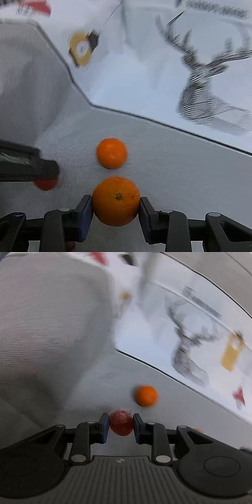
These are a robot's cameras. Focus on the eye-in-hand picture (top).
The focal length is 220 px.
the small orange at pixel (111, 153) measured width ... 38 mm.
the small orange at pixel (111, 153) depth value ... 247 mm.
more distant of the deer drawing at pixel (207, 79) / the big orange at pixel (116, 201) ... The deer drawing.
